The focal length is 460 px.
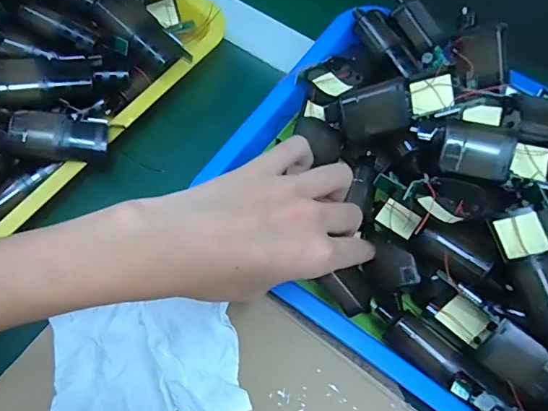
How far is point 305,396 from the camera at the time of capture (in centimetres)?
31.4

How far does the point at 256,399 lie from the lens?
310 mm

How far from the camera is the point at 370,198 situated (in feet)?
1.167

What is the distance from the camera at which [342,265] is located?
0.281 meters

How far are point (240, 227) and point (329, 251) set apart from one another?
0.050 m

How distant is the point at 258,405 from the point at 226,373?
0.030m

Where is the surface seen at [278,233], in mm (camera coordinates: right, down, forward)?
(1, 15, 246)

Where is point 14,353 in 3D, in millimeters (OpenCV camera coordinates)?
(-190, 108, 305)

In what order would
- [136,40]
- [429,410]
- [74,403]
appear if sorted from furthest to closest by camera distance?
1. [136,40]
2. [429,410]
3. [74,403]

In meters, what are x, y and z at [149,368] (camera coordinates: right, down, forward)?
(-0.087, 0.113, 0.304)

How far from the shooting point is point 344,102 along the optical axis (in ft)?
1.143

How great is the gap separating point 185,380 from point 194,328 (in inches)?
1.44

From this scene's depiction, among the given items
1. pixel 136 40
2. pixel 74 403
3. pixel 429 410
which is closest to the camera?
pixel 74 403

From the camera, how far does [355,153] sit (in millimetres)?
383

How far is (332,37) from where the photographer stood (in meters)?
0.411

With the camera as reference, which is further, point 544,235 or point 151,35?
point 151,35

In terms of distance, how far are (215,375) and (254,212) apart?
5.15 inches

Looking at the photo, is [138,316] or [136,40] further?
[136,40]

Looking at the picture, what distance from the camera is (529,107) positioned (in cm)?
34.2

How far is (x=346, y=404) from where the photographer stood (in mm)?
315

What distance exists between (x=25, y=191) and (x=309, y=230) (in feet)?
0.768

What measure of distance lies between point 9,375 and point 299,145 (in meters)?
0.260
